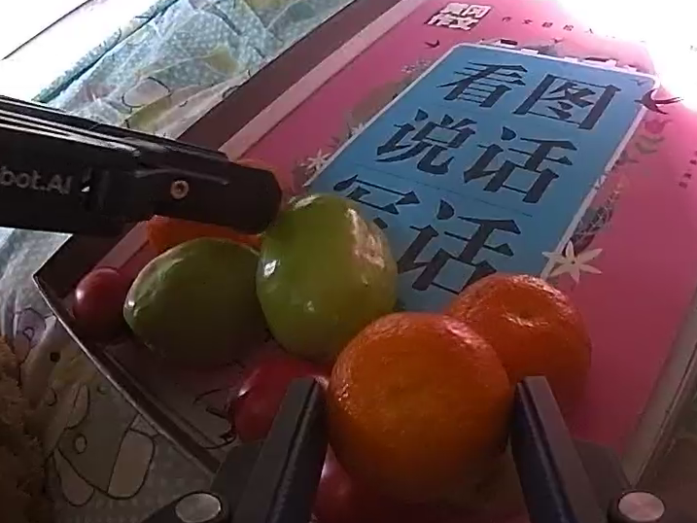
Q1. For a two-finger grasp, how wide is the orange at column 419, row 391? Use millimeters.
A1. 35 millimeters.

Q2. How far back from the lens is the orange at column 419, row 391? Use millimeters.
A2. 104 millimeters.

